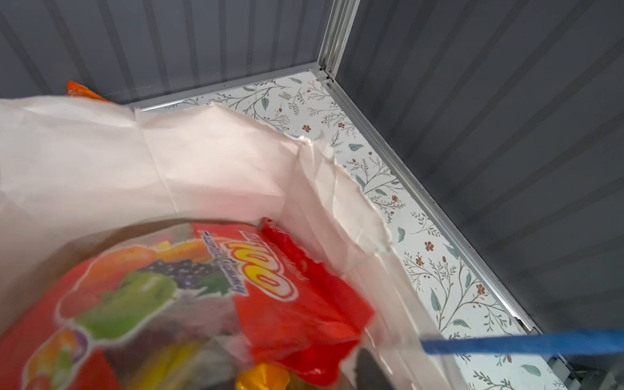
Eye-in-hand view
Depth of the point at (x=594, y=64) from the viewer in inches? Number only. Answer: 13.2
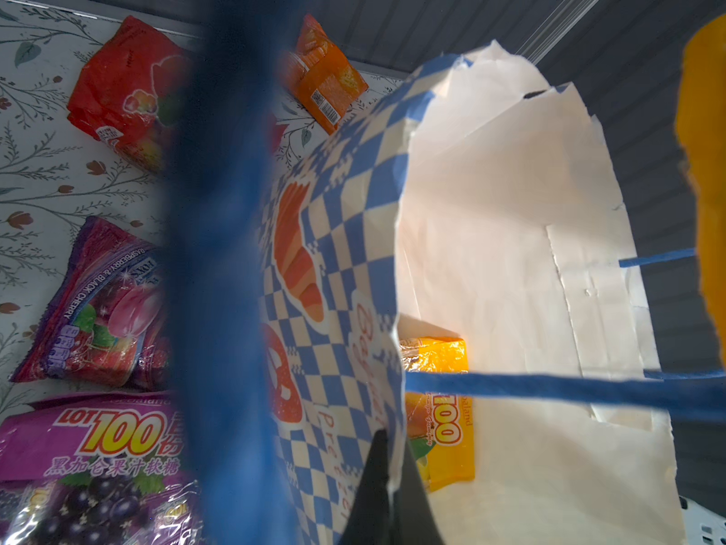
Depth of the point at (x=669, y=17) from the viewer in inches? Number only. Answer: 18.7
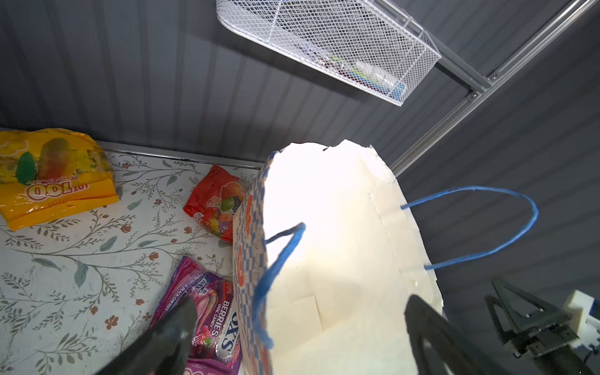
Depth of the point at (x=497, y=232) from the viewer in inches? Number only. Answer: 24.3
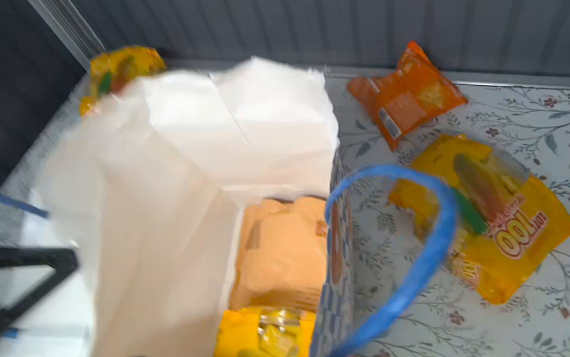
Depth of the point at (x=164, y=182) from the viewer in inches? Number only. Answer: 14.0
